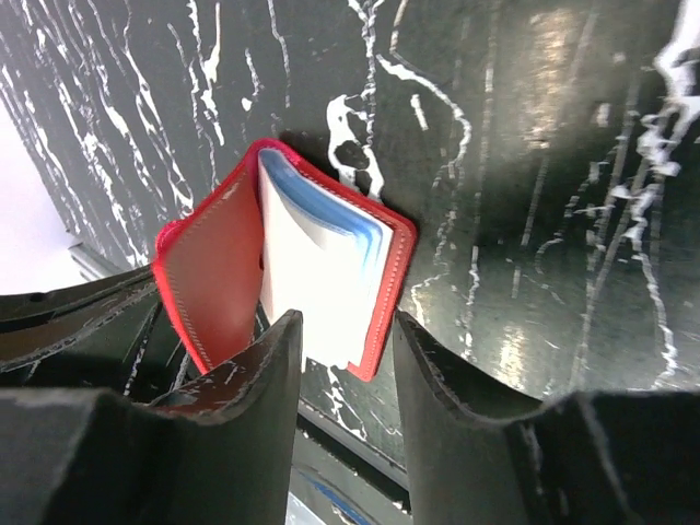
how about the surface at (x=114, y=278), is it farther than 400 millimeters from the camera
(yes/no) No.
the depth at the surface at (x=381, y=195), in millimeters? It's roughly 160 millimeters from the lens.
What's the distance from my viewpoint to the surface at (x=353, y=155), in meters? 0.160 meters from the camera.
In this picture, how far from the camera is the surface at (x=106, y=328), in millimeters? Approximately 187 millimeters.
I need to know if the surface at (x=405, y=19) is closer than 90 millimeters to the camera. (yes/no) No.
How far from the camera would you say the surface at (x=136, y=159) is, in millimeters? It's about 301 millimeters away.
